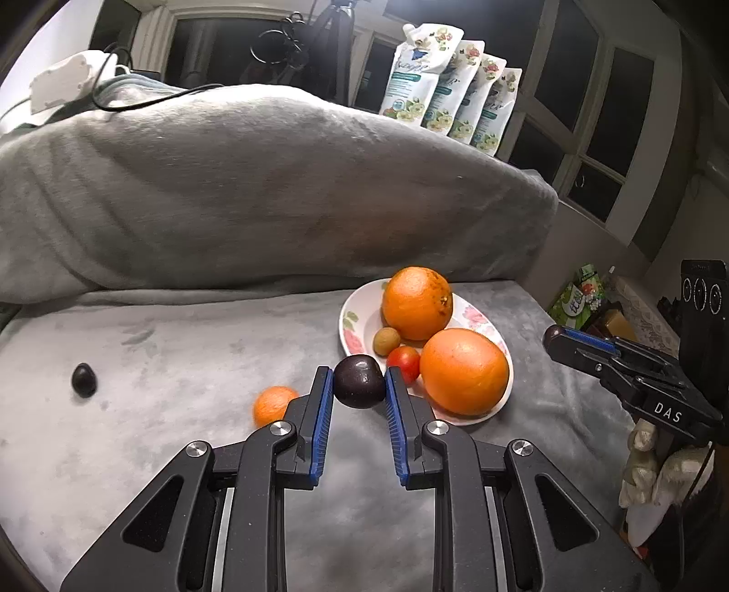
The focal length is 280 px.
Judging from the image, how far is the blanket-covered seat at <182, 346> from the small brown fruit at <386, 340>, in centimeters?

My estimate is 18.2 cm.

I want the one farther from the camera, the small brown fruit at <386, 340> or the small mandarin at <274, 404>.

The more distant is the small brown fruit.

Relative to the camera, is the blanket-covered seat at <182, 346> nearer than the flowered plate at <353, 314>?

yes

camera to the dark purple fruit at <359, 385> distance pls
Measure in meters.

Depth: 0.112 m.

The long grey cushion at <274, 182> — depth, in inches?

Roughly 8.1 in.

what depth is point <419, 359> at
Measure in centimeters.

I'd estimate 23.2 cm.

